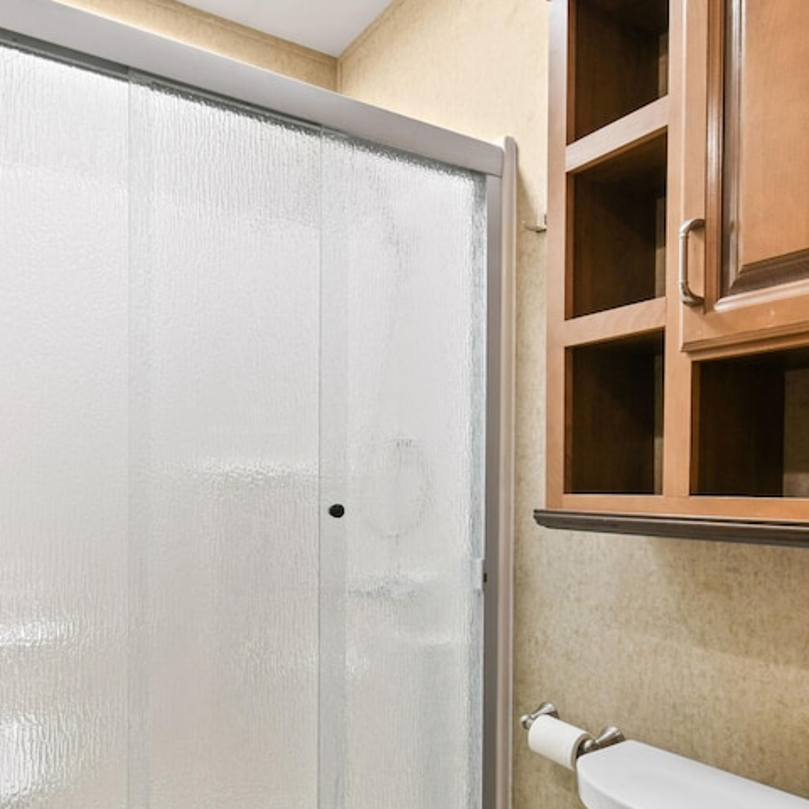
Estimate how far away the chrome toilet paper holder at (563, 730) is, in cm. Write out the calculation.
Edges: (523, 714), (614, 746)
Physical size ≈ 16.9 cm
Size in the image = √((614 - 523)² + (746 - 714)²) = 96 px
Focal length ≈ 760 px
Depth = focal length · physical size / size in the image = 760 · 16.9 / 96 = 133.8 cm
